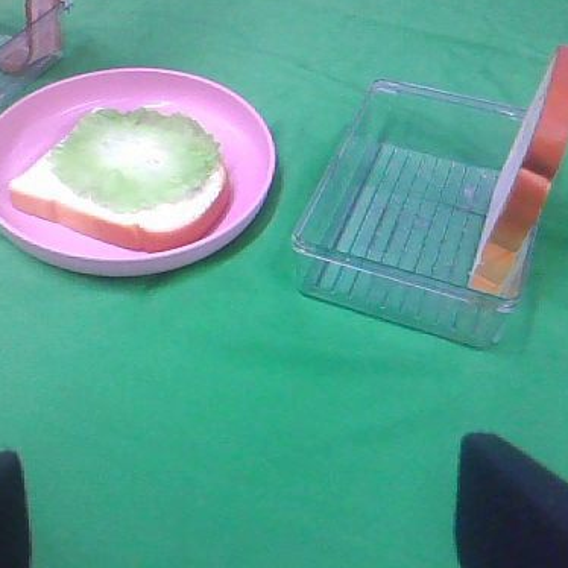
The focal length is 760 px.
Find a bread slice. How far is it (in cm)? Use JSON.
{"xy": [134, 179], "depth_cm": 50.4}
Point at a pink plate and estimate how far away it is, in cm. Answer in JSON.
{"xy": [40, 119], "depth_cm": 56.9}
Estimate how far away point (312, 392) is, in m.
0.427
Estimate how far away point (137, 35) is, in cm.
68.0
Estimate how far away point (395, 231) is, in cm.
51.3
